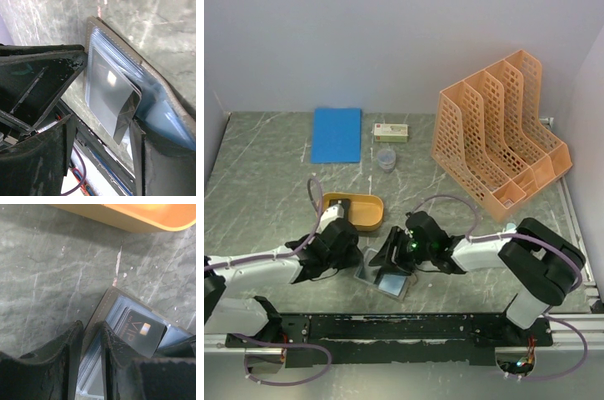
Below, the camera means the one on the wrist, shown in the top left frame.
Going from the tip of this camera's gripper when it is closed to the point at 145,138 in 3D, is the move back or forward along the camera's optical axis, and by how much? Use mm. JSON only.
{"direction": "back", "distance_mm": 55}

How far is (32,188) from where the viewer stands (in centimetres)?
7.5

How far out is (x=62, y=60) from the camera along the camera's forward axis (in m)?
0.15

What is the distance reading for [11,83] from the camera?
0.15 m

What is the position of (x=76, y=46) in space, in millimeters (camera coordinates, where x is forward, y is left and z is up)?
(169, 20, 49)

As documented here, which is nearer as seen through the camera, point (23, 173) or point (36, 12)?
point (23, 173)

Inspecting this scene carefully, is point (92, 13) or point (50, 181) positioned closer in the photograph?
point (50, 181)

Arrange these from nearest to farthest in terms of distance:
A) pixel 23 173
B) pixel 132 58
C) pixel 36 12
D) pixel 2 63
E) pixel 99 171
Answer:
pixel 23 173 → pixel 132 58 → pixel 2 63 → pixel 36 12 → pixel 99 171

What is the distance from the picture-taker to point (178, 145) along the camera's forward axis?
0.08m

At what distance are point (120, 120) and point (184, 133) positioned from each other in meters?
0.06

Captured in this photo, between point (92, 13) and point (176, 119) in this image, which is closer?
point (176, 119)

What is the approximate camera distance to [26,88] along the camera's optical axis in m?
0.15

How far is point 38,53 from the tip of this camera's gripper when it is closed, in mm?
82

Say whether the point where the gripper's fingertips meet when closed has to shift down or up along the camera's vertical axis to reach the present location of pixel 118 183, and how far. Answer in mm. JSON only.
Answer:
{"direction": "down", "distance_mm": 120}

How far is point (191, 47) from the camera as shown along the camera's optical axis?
0.275 ft

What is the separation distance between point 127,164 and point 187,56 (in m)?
0.18

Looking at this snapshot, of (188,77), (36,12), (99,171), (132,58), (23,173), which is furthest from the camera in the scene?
(99,171)

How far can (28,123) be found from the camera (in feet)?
0.51

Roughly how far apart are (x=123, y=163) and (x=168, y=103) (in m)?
0.16

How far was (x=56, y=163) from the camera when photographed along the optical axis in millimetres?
109

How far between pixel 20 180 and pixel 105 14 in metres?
0.12

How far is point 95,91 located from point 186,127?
90 millimetres

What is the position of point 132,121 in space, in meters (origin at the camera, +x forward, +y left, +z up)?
(0.134, -0.027, -0.018)

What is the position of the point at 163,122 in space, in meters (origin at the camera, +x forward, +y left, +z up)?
(0.114, -0.043, -0.016)

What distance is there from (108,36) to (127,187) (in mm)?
222

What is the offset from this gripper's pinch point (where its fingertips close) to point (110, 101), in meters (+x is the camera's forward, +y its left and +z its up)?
(0.004, -0.007, 0.015)

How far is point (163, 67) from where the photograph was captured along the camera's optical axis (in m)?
0.10
